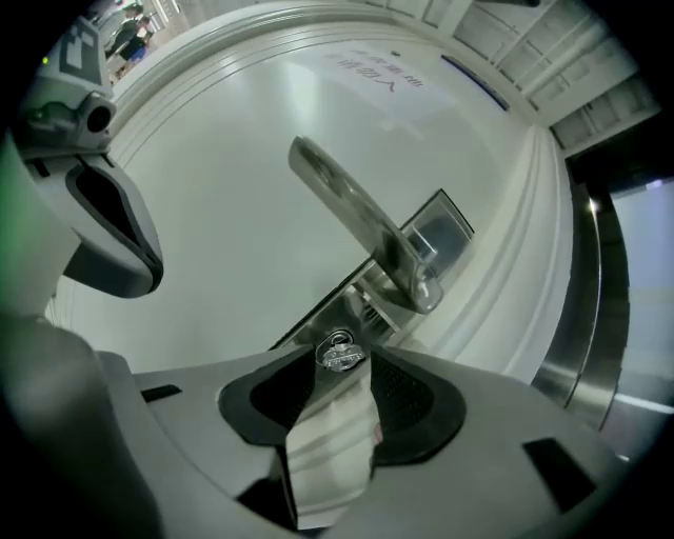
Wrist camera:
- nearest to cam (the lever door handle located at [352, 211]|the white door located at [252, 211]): The lever door handle
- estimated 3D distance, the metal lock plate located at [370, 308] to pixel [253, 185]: 16.9 centimeters
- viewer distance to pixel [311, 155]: 7.7 centimeters
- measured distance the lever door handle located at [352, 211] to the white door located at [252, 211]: 11.4 centimeters
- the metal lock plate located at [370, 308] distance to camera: 13.5 centimeters
